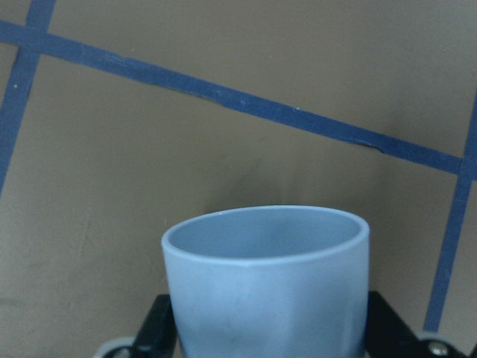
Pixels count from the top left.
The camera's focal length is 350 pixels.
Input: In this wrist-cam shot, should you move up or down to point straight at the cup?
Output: Up.
